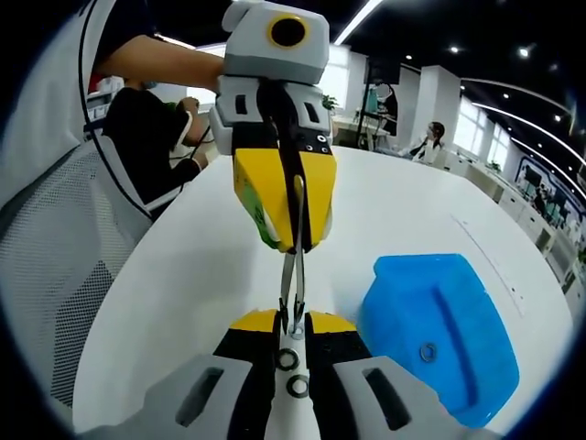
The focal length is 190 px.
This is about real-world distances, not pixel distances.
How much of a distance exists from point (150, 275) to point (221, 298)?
0.090 metres

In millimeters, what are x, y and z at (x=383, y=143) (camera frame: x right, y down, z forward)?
(1085, -994, 2055)

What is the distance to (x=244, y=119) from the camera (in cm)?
9.2

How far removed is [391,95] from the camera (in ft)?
5.886

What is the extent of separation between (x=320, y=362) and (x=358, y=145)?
2.327 meters

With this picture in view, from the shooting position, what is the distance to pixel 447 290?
159mm

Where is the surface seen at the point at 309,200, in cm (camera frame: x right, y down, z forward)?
(0.7, -1.1, 8.5)

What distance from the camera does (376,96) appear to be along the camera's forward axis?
143.9 centimetres

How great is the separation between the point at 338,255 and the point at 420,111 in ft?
14.866

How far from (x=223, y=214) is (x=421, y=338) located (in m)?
0.284

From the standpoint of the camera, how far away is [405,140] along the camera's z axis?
3657mm

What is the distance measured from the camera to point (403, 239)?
25.3cm

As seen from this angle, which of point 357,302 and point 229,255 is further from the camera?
point 229,255

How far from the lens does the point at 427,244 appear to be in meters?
0.248

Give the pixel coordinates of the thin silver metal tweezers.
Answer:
(299, 275)

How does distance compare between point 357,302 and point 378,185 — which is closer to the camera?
point 357,302

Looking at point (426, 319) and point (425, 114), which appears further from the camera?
point (425, 114)

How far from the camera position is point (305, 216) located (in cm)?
8.4
